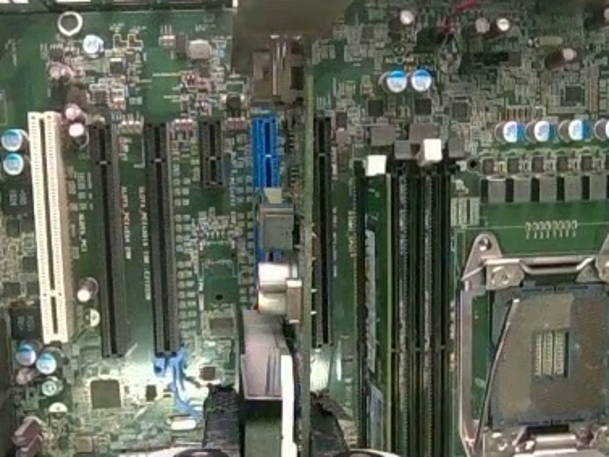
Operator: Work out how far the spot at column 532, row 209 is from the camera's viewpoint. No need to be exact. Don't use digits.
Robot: ten inches
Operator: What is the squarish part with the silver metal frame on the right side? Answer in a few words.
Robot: A processor socket
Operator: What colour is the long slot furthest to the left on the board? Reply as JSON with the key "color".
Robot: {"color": "white"}
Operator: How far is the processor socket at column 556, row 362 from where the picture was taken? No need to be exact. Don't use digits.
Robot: eleven inches
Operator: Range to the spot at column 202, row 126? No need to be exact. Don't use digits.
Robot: nine inches
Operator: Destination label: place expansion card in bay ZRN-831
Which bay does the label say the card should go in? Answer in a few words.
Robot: Bay ZRN-831
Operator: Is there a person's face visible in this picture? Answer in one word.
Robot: No
